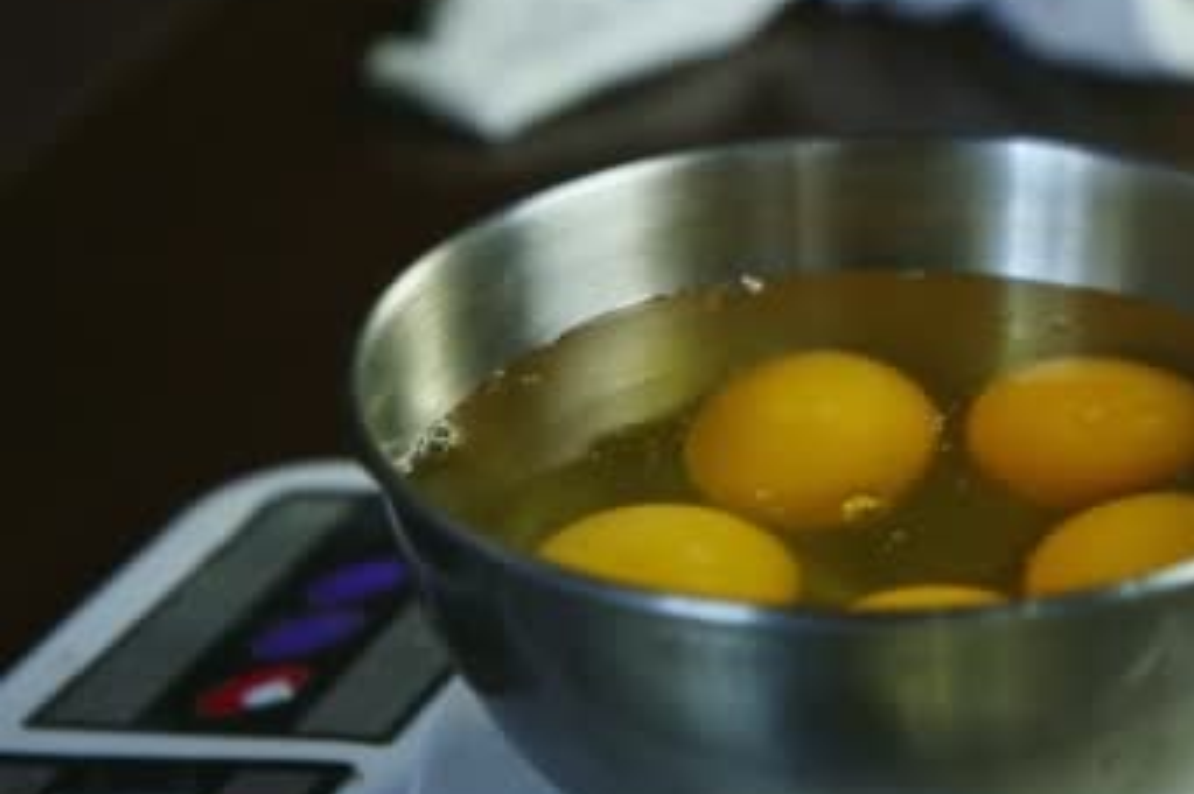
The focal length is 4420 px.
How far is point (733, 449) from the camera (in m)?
0.685
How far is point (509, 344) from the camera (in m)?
0.698
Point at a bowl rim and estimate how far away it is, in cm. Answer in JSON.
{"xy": [912, 617], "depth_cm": 60.3}
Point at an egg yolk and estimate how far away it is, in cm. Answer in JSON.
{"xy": [677, 554], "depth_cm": 65.2}
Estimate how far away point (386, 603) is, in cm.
78.9
